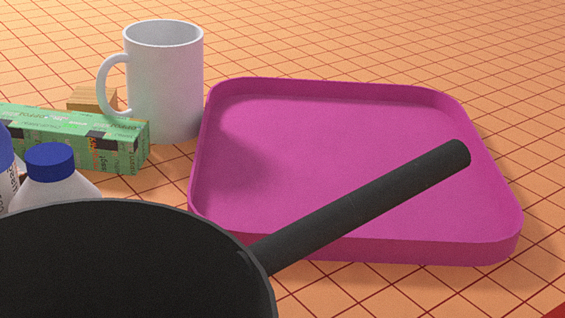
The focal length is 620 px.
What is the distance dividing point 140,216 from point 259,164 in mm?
264

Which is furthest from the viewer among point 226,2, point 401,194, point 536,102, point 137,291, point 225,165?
point 226,2

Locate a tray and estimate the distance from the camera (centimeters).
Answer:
[338, 149], 68.4 centimeters

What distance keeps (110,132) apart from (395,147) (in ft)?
1.012

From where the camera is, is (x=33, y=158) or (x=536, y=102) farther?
(x=536, y=102)

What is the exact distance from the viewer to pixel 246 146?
2.220 feet

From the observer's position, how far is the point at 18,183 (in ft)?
1.487

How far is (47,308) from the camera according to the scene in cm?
41.2

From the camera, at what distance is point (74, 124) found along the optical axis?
2.031 ft

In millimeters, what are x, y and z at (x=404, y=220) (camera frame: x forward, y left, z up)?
(579, -114, -57)

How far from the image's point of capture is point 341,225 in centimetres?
37.3

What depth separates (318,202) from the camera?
1.950ft

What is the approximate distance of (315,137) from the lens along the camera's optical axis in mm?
705

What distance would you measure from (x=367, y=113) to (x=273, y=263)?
0.440 metres

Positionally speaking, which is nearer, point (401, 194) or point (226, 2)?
point (401, 194)

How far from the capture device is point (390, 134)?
2.369ft

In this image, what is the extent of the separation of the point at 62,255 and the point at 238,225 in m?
0.188

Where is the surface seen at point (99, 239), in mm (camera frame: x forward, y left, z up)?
(400, 118, -52)

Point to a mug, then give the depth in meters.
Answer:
(160,78), 0.635 meters
